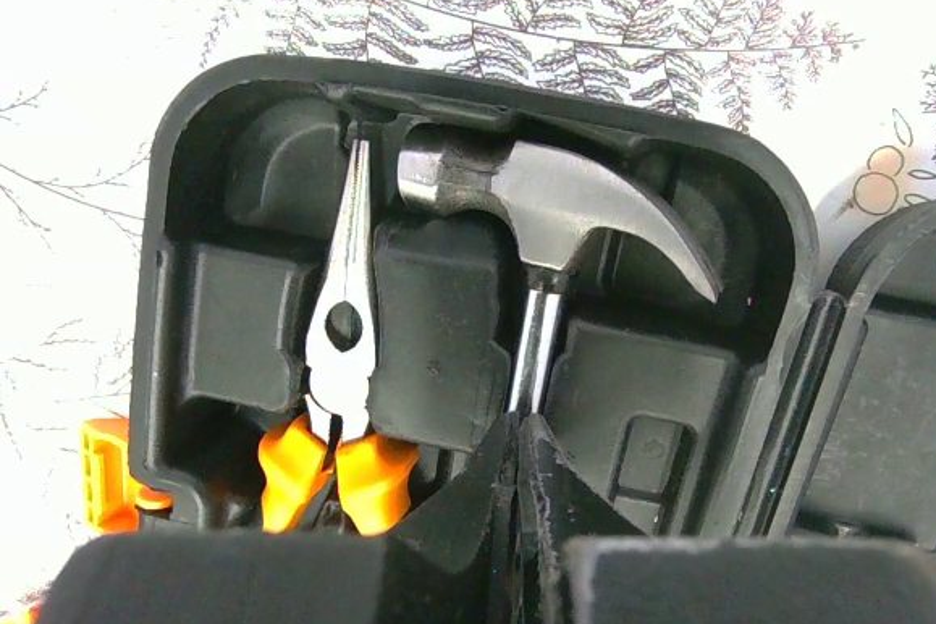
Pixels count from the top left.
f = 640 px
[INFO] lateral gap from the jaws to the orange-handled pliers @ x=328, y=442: 4.9cm left
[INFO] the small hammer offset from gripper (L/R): 0.7cm right
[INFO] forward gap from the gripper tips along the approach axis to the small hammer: 2.7cm
